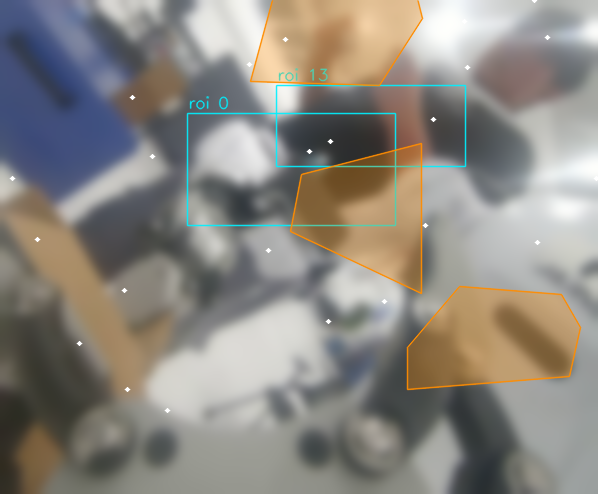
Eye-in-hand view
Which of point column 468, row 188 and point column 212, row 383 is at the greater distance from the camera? point column 212, row 383
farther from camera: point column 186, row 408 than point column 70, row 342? yes
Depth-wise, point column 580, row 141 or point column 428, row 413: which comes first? point column 428, row 413
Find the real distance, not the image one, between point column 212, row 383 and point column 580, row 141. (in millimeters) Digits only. 5289
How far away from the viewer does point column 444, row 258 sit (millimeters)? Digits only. 106
